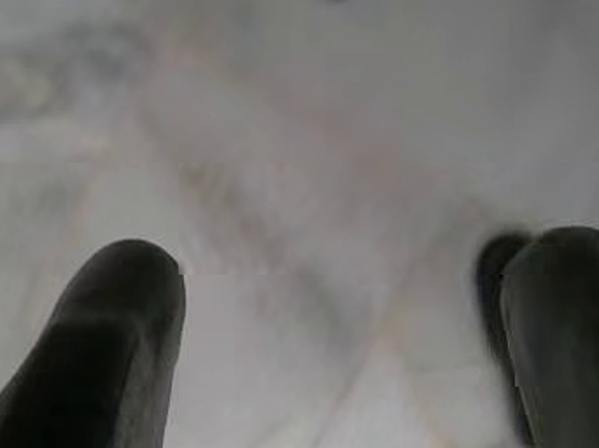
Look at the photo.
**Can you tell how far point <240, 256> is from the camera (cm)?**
Approximately 62.7 centimeters.

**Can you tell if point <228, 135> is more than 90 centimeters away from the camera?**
no

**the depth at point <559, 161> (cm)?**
Around 58.2 centimeters.

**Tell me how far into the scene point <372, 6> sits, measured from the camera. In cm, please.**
Approximately 59.6 centimeters.

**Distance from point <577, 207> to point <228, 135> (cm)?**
Approximately 29.8 centimeters.

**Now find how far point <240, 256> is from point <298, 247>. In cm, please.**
Best guess: 5.2 centimeters.

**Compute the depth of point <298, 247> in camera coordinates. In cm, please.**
Somewhere near 61.9 centimeters.

